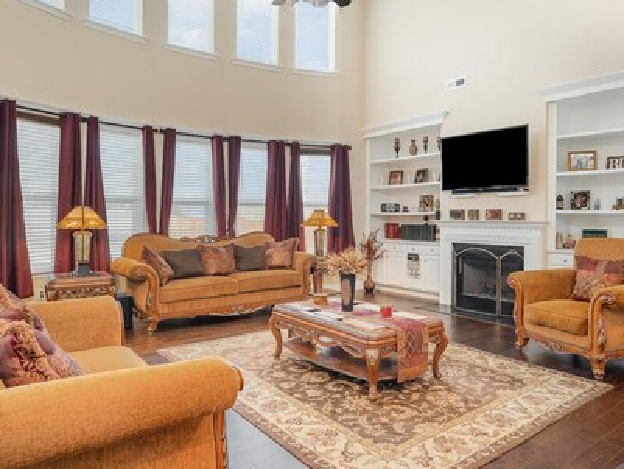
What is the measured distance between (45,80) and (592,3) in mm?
5950

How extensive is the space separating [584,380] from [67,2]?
6.34 meters

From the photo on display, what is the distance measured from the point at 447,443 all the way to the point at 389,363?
89cm

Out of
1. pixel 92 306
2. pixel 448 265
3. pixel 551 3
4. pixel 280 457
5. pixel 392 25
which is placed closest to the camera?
pixel 280 457

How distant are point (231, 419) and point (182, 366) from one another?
1356mm

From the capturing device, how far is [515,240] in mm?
5175

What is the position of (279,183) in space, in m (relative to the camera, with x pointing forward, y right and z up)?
(6.74, -0.47, 0.78)

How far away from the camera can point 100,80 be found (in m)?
5.43

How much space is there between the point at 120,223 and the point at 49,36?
85.9 inches

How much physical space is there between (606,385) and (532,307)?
778mm

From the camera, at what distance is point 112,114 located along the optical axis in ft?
18.1

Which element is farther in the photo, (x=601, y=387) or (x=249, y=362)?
(x=249, y=362)

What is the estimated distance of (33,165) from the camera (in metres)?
5.02

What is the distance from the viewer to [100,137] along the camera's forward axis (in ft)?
18.1

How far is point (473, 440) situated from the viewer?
7.85 feet

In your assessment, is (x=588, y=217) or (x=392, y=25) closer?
(x=588, y=217)

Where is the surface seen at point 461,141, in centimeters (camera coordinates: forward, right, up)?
(578, 201, 125)

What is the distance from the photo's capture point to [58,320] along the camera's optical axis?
2.68 metres

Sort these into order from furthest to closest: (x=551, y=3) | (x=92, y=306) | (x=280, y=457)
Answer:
(x=551, y=3), (x=92, y=306), (x=280, y=457)

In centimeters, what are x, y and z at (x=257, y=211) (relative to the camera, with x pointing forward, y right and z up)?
(682, -80, 36)

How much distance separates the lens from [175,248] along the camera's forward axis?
5629 millimetres

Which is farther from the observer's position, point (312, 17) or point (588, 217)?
point (312, 17)

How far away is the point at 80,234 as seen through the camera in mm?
4768
